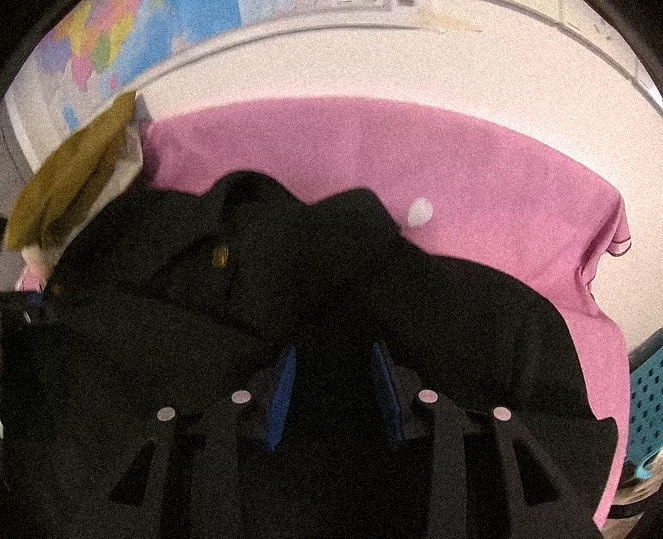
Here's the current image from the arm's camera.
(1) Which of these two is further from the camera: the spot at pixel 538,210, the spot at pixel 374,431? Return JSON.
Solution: {"estimate": "spot at pixel 538,210"}
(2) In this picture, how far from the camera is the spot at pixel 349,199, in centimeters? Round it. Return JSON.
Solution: {"estimate_cm": 15}
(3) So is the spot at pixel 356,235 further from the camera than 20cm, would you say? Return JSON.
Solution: {"estimate": false}
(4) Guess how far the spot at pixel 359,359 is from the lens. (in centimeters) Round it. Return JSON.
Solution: {"estimate_cm": 10}
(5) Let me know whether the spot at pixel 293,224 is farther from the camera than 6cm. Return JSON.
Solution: {"estimate": true}
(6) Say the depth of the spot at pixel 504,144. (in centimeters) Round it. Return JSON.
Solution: {"estimate_cm": 15}
